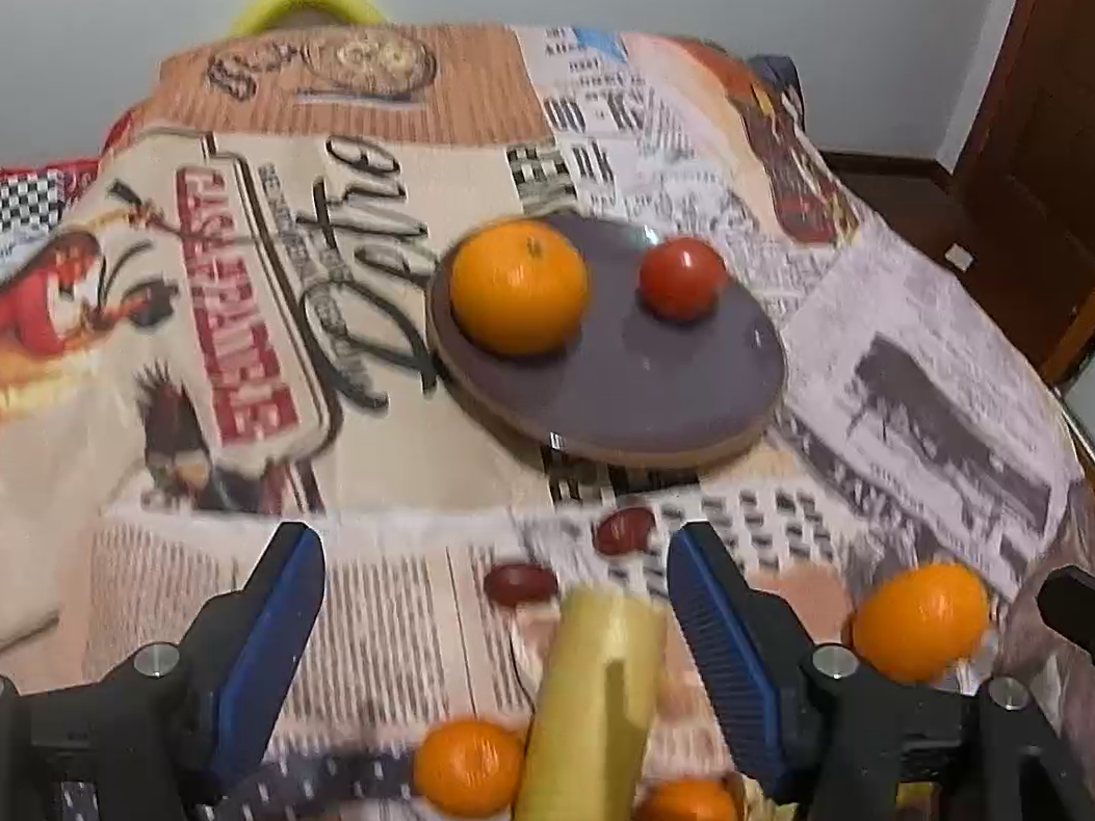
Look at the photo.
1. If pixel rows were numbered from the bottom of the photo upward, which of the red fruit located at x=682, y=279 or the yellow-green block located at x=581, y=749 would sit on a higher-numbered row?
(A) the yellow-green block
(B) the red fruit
(B)
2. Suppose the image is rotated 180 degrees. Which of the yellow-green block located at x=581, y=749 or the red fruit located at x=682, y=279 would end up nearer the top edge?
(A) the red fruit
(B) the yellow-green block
(B)
